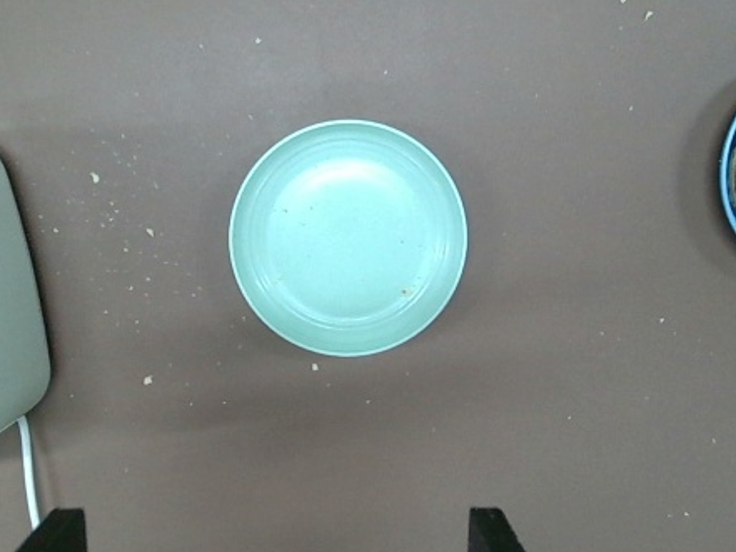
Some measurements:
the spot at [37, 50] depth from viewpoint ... 52.1 centimetres
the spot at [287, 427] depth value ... 58.7 centimetres
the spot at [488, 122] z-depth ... 55.7 centimetres
